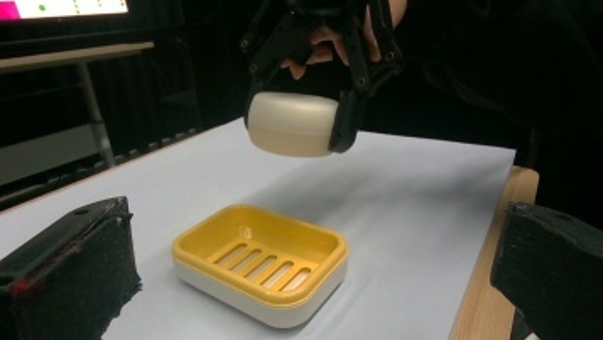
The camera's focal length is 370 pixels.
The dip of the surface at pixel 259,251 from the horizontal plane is 8°.
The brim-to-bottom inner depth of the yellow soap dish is 27 mm.
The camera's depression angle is 22°.
